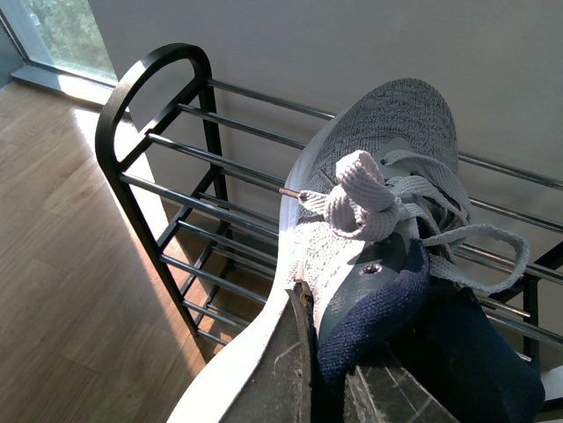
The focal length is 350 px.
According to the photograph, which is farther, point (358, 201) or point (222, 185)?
point (222, 185)

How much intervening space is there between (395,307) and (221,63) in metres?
0.411

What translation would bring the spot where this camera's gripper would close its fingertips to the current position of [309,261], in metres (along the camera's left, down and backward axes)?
(0.000, -0.008, -0.005)

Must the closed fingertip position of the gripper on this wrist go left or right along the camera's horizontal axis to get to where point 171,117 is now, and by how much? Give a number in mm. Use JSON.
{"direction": "left", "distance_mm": 126}

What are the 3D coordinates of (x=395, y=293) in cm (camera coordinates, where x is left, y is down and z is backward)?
(-2.5, 1.7, -7.5)

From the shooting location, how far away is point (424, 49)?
316 mm

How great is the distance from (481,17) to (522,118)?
0.104m

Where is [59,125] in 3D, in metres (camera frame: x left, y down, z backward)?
(0.700, -0.287, -1.100)

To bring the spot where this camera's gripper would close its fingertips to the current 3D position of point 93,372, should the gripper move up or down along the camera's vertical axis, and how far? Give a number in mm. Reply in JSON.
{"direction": "down", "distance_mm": 297}

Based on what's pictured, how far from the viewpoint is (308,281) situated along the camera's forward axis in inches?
4.02

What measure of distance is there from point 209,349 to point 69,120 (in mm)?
873

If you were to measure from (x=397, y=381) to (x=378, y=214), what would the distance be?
0.036 m

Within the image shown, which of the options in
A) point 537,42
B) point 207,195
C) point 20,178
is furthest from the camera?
point 20,178

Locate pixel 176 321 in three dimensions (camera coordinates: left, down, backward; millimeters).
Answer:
(236, 236, -789)

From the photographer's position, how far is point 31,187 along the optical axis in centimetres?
99.0

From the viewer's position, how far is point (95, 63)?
1.069 metres

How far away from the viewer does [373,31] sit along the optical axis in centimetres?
32.3

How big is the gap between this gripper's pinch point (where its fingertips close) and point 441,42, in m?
0.299

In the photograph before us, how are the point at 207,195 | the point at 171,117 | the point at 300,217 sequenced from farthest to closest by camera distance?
the point at 207,195 > the point at 171,117 > the point at 300,217

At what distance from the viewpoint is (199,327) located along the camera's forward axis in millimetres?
763

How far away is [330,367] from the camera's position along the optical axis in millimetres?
72

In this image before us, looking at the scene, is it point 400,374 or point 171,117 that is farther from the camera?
point 171,117

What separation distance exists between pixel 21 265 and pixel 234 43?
79.8cm

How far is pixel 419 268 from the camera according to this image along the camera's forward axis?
0.079m

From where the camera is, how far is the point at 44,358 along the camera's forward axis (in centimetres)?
72.3

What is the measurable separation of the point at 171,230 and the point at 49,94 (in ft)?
3.322

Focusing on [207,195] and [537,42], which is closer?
[537,42]
